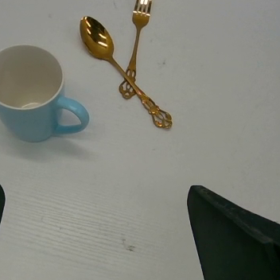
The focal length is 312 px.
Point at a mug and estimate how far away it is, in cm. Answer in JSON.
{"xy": [27, 95], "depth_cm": 39.3}
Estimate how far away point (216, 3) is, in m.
0.520
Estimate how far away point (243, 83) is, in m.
0.460
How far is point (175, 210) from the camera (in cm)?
37.9
